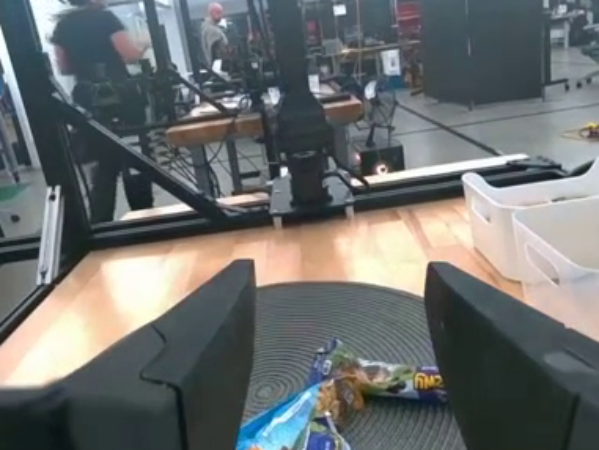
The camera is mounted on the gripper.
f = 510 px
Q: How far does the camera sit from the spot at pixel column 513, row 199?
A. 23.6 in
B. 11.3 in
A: A
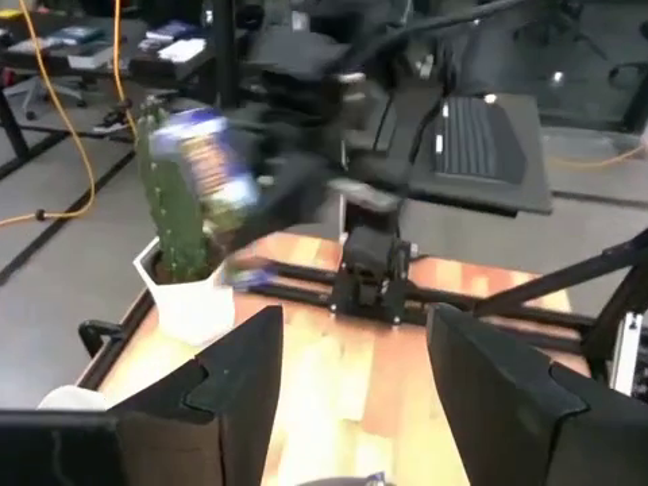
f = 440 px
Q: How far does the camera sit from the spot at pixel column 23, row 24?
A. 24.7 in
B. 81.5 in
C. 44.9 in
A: B
